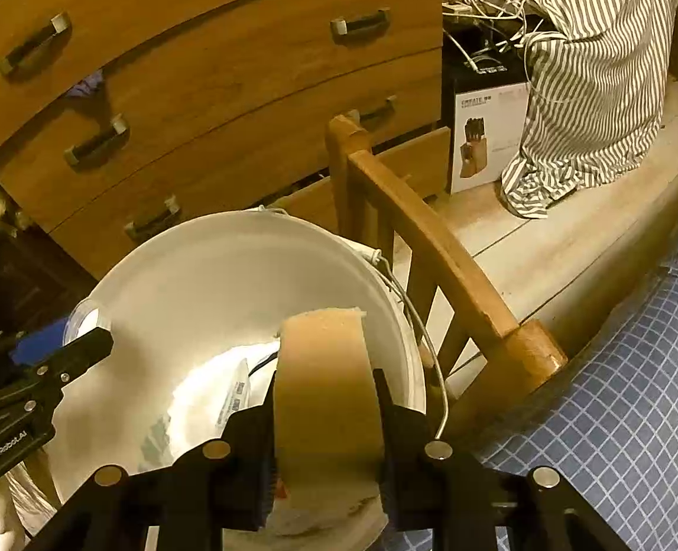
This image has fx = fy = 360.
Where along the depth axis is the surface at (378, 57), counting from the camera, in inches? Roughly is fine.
Around 21 in.

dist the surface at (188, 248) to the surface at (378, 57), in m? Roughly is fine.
My estimate is 0.47 m.

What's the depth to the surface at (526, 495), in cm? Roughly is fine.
Estimated at 6 cm.

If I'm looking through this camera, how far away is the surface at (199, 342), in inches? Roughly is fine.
It's 12 in away.

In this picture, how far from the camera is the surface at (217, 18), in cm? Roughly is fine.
It's roughly 36 cm from the lens.

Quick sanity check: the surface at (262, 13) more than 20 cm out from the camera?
yes

